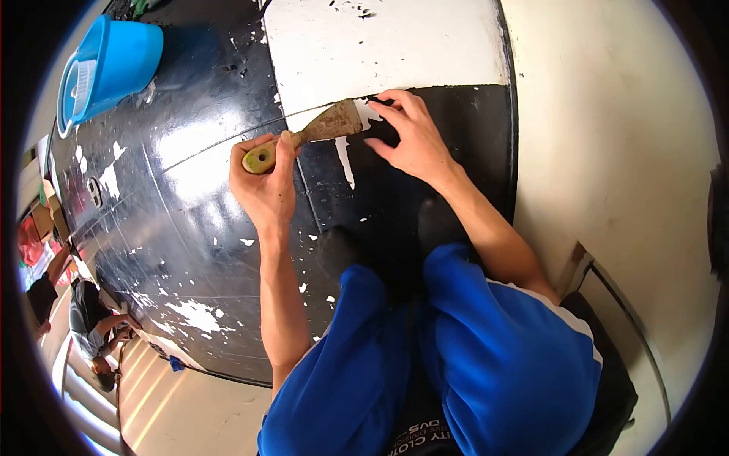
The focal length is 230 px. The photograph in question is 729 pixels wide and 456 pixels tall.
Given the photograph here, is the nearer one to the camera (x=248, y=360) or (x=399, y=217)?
(x=399, y=217)

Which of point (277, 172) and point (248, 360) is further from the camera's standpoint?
point (248, 360)

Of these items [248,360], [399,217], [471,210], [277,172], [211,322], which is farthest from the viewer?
[248,360]

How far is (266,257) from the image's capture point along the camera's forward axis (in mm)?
266

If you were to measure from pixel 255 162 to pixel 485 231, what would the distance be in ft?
1.028

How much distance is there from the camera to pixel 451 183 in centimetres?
30.2

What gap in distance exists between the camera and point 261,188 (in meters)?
0.235

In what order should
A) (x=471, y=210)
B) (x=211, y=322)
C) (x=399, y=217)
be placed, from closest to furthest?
(x=471, y=210) < (x=399, y=217) < (x=211, y=322)

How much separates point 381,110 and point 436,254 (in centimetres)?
26.5

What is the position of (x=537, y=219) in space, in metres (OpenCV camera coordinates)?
(0.285, -0.007, 0.331)

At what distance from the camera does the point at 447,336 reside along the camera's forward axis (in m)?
0.214

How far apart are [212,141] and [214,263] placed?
329 mm

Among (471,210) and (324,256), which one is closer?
(471,210)

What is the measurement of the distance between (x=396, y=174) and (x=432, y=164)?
0.107 m

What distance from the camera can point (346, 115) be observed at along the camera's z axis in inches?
12.92

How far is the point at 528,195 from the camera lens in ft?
1.141

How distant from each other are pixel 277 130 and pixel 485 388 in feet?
1.432

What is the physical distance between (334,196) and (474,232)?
0.821ft

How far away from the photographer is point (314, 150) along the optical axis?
14.76 inches

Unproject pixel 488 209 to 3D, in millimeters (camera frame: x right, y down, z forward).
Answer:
(169, -20, 310)

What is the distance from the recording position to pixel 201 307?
635 millimetres

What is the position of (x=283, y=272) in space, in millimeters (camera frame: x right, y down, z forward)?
(-115, 63, 280)

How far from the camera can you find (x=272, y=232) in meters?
0.256
